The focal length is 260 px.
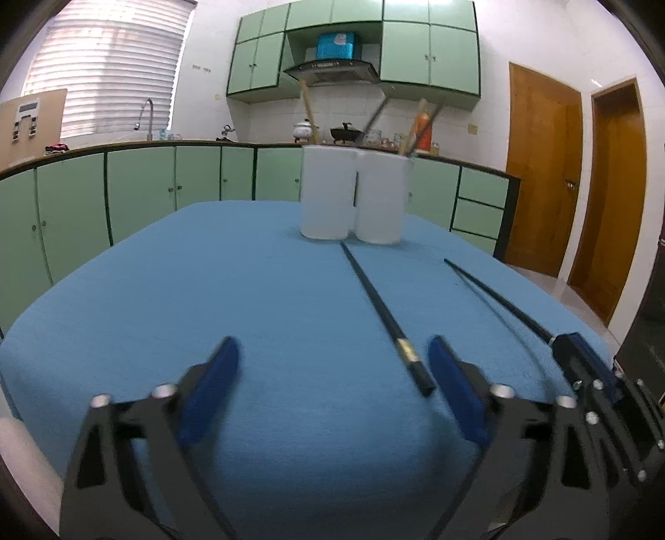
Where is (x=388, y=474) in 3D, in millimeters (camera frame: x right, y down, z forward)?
(21, 76, 73)

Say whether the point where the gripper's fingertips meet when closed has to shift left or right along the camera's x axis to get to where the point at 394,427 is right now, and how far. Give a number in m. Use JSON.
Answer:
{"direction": "right", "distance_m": 0.026}

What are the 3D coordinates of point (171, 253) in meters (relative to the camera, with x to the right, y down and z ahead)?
(-0.185, -0.022, 0.248)

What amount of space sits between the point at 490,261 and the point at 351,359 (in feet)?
0.980

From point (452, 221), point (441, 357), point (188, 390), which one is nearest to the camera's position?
point (188, 390)

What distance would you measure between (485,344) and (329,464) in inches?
5.11

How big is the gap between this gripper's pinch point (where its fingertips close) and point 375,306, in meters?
0.062

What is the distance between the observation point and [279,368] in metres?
0.121

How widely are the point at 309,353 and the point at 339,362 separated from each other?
17mm

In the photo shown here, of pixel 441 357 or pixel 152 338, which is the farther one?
pixel 152 338

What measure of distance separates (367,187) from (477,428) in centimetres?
30.6

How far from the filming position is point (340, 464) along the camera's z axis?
0.251ft

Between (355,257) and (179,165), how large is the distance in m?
1.556

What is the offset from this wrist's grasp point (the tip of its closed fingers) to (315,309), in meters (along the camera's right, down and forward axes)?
(-0.013, -0.009, 0.046)

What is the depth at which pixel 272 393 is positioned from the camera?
0.347ft

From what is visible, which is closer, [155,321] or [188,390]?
[188,390]

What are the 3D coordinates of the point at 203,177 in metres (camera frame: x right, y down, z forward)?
(-0.909, -0.660, 1.528)

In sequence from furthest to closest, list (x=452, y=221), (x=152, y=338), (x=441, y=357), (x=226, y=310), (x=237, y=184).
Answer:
(x=237, y=184) → (x=452, y=221) → (x=226, y=310) → (x=152, y=338) → (x=441, y=357)

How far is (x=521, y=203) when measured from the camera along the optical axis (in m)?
1.843

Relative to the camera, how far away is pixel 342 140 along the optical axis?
1950mm

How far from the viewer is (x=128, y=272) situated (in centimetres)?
19.3

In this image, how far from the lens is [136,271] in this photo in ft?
0.653

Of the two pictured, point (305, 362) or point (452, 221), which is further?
point (452, 221)

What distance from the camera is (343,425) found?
9.4 centimetres

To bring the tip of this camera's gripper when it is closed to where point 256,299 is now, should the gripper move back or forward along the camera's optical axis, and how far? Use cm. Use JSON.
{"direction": "forward", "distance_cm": 5.0}

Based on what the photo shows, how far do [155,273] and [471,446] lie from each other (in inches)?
10.54

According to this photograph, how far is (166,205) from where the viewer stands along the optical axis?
127.8 cm
